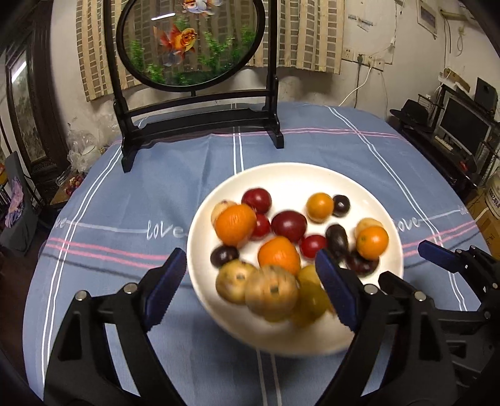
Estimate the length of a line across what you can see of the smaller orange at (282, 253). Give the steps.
Physical size ≈ 4.0 cm
Edges: (259, 248), (300, 258)
Size in the image = √((300 − 259)² + (258 − 248)²) = 42 px
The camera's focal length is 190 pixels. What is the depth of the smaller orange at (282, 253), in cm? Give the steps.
Depth = focal length × physical size ÷ size in the image = 190 × 4.0 ÷ 42 = 18.1 cm
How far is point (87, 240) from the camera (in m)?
0.212
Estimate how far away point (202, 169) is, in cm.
32.5
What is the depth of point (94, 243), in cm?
21.2
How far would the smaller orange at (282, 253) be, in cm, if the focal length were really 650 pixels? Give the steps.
Depth = focal length × physical size ÷ size in the image = 650 × 4.0 ÷ 42 = 61.9 cm
